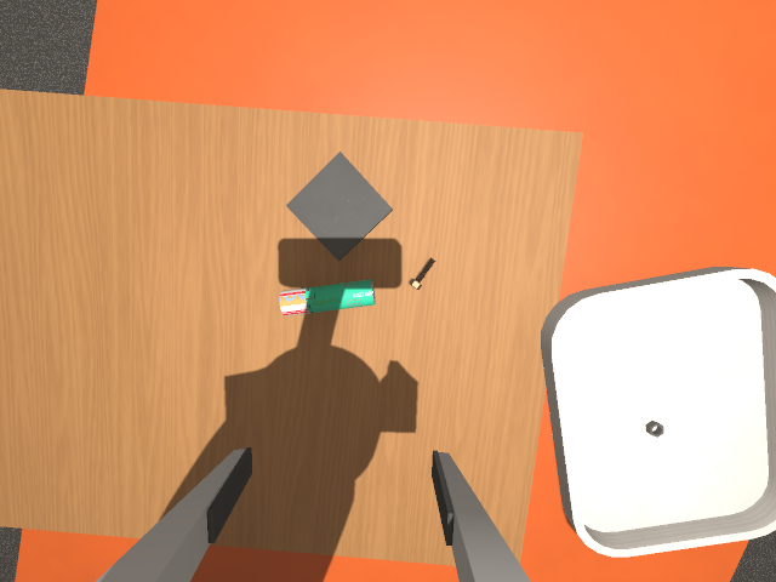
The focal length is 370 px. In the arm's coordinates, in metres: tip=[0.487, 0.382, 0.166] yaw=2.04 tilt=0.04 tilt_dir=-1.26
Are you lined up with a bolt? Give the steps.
Bolt: pixel (421, 275)
Where the gripper would land: (373, 330)
Gap right in the picture ≈ 0.033 m
Gap up in the picture ≈ 0.043 m
Picture right, in the arm's axes = (cos(yaw), sin(yaw)) = (cos(2.04), sin(2.04)) = (-0.452, 0.892)
Picture up, in the arm's axes = (-sin(yaw), cos(yaw)) = (-0.892, -0.452)
Move = gap right × picture right + gap up × picture up = 0.033 × (-0.452, 0.892) + 0.043 × (-0.892, -0.452) = (-0.053, 0.010) m
Goal = tip + move = (0.487, 0.382) + (-0.053, 0.010) = (0.434, 0.392) m
Length of the move = √((-0.053)² + 0.010²) = 0.054 m
Lined up (within 0.02 m)? 0.054 ≥ 0.02, so no
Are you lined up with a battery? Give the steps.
Battery: pixel (327, 297)
Where the gripper would land: (373, 330)
Gap right in the picture ≈ -0.031 m
Gap up in the picture ≈ 0.027 m
Picture right, in the arm's axes = (cos(yaw), sin(yaw)) = (cos(2.04), sin(2.04)) = (-0.452, 0.892)
Picture up, in the arm's axes = (-sin(yaw), cos(yaw)) = (-0.892, -0.452)
Move = gap right × picture right + gap up × picture up = -0.031 × (-0.452, 0.892) + 0.027 × (-0.892, -0.452) = (-0.010, -0.040) m
Goal = tip + move = (0.487, 0.382) + (-0.010, -0.040) = (0.477, 0.342) m
Length of the move = √((-0.010)² + (-0.040)²) = 0.041 m
Lined up (within 0.02 m)? 0.041 ≥ 0.02, so no
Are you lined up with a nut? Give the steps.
Nut: pixel (657, 431)
Where the gripper would land: (373, 330)
Gap right in the picture ≈ 0.213 m
Gap up in the picture ≈ -0.068 m
Picture right, in the arm's axes = (cos(yaw), sin(yaw)) = (cos(2.04), sin(2.04)) = (-0.452, 0.892)
Picture up, in the arm's axes = (-sin(yaw), cos(yaw)) = (-0.892, -0.452)
Move = gap right × picture right + gap up × picture up = 0.213 × (-0.452, 0.892) + (-0.068) × (-0.892, -0.452) = (-0.036, 0.221) m
Goal = tip + move = (0.487, 0.382) + (-0.036, 0.221) = (0.451, 0.603) m
Length of the move = √((-0.036)² + 0.221²) = 0.224 m
Lined up (within 0.02 m)? 0.224 ≥ 0.02, so no
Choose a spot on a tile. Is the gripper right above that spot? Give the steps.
Tile: pixel (340, 206)
Where the gripper would land: (373, 330)
Gap right in the picture ≈ -0.025 m
Gap up in the picture ≈ 0.089 m
Picture right, in the arm's axes = (cos(yaw), sin(yaw)) = (cos(2.04), sin(2.04)) = (-0.452, 0.892)
Picture up, in the arm's axes = (-sin(yaw), cos(yaw)) = (-0.892, -0.452)
Move = gap right × picture right + gap up × picture up = -0.025 × (-0.452, 0.892) + 0.089 × (-0.892, -0.452) = (-0.068, -0.063) m
Goal = tip + move = (0.487, 0.382) + (-0.068, -0.063) = (0.419, 0.319) m
Length of the move = √((-0.068)² + (-0.063)²) = 0.093 m
Lined up (within 0.02 m)? 0.093 ≥ 0.02, so no
